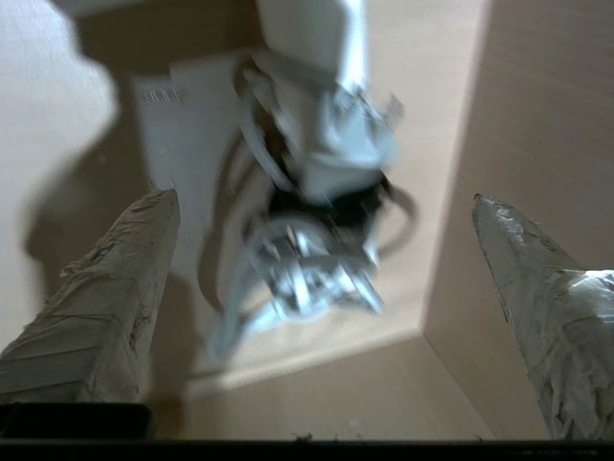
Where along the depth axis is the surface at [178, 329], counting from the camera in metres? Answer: 0.238
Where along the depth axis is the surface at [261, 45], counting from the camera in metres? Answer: 0.175
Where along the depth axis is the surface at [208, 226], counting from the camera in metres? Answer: 0.211
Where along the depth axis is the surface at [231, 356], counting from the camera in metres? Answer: 0.263
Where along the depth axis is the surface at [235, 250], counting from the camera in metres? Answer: 0.223
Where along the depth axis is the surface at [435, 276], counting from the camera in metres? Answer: 0.285
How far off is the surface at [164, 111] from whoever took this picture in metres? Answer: 0.175
